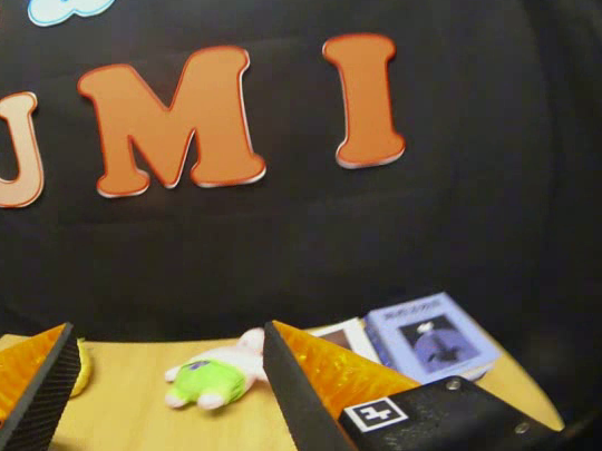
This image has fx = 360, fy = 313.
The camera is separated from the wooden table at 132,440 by 46.1 cm.
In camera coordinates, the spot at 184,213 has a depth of 73.8 cm.
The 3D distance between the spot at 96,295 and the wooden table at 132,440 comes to 45.5 cm.
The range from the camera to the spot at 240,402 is 57.7 cm.
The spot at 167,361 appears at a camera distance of 68.2 cm.
